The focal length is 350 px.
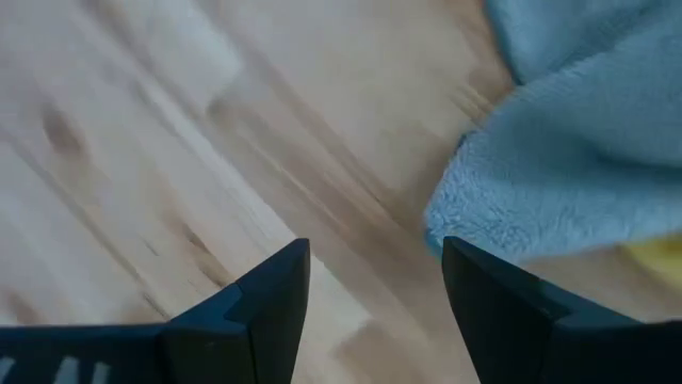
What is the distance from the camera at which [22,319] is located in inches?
8.64

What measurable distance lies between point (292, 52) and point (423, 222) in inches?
4.36

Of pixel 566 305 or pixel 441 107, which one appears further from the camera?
pixel 441 107

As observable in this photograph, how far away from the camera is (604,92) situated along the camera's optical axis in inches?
5.80

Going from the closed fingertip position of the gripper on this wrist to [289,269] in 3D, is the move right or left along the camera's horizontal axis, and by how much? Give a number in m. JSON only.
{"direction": "left", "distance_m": 0.024}

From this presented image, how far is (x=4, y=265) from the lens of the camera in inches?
8.62

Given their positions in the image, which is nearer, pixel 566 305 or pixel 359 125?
pixel 566 305

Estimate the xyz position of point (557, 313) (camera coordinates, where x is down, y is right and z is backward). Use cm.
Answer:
(2.1, 3.7, -6.0)

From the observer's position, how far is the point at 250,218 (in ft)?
0.624

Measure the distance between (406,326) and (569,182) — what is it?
104 millimetres

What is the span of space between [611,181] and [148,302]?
250 mm

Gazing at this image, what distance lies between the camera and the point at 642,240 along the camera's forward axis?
154 millimetres

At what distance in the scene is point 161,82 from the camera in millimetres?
193

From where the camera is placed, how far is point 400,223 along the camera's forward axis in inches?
6.99

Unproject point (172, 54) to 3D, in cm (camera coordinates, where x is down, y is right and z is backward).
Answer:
(-7.7, -9.7, -19.1)

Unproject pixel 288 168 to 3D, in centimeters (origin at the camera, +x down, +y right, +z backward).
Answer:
(-1.3, -3.1, -18.5)

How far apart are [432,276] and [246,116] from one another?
0.129 meters

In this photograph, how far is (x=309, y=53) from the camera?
0.586 ft

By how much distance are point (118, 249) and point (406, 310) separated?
0.171m

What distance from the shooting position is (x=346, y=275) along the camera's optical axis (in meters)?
0.184

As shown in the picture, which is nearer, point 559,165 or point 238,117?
point 559,165

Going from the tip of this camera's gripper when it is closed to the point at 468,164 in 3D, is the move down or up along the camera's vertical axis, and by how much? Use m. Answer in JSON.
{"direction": "up", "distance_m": 0.032}

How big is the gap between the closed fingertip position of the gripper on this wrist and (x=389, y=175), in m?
0.074

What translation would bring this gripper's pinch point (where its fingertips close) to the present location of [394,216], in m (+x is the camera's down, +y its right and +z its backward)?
(-0.007, 0.014, -0.068)

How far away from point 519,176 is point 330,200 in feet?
0.300

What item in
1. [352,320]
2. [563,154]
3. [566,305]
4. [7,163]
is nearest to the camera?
[566,305]

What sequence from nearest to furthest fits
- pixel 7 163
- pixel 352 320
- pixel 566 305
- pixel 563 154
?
1. pixel 566 305
2. pixel 563 154
3. pixel 352 320
4. pixel 7 163
